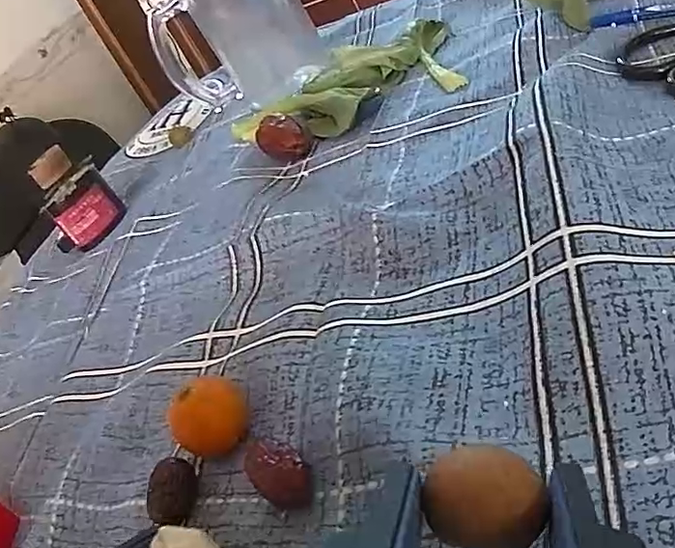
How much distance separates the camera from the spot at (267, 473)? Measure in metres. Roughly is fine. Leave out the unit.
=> 0.18
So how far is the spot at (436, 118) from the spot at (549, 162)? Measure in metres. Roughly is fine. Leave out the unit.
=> 0.12
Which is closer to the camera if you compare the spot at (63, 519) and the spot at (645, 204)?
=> spot at (645, 204)
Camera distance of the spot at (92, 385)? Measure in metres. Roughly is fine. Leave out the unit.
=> 0.31
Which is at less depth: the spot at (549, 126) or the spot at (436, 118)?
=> spot at (549, 126)
